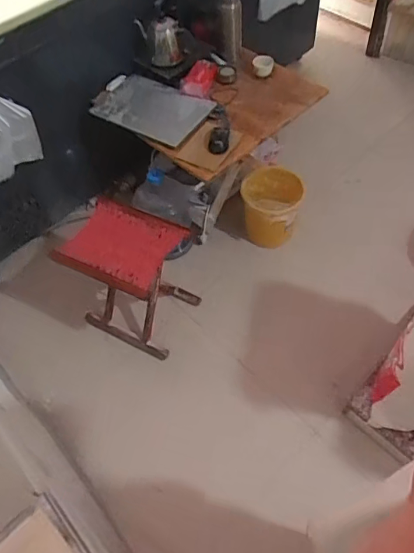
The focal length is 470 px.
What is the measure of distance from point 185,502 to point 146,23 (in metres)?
1.521

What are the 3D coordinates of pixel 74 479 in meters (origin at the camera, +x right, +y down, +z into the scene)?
(-0.384, 0.585, 1.383)

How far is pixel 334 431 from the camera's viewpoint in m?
1.485

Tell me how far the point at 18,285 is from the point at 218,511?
1.147m

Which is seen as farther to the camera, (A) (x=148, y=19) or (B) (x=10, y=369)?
(B) (x=10, y=369)

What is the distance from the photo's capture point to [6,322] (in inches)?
71.36

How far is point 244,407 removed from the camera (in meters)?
1.590

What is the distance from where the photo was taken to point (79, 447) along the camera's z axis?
1450 millimetres

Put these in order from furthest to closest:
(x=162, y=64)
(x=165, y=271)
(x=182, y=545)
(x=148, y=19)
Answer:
(x=165, y=271) > (x=162, y=64) > (x=148, y=19) > (x=182, y=545)

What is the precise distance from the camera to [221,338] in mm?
1724

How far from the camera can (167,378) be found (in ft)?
5.433

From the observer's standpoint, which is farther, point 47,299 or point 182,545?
point 47,299

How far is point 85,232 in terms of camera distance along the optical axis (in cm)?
142.9

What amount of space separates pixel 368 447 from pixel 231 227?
1034 millimetres

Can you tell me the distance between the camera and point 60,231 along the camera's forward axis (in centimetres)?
209.8

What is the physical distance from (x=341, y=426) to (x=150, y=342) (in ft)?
2.348

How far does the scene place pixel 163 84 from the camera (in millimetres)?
1634

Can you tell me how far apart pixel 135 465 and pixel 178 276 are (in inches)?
28.79

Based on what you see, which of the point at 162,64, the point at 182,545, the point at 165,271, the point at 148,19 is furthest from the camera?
the point at 165,271

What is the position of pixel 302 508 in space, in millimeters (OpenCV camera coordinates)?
(277, 669, 1391)

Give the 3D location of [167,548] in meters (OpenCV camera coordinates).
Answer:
(-0.112, 0.755, 1.341)

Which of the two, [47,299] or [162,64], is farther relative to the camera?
[47,299]

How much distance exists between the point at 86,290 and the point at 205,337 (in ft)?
1.875
